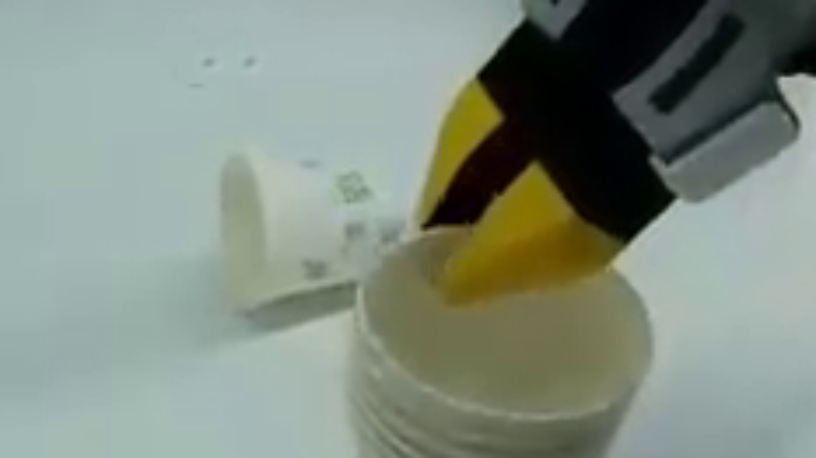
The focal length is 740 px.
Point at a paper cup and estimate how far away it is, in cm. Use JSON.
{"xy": [302, 222], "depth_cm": 31.5}
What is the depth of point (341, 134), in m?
0.518
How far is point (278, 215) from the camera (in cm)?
31.2
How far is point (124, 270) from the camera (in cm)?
37.1
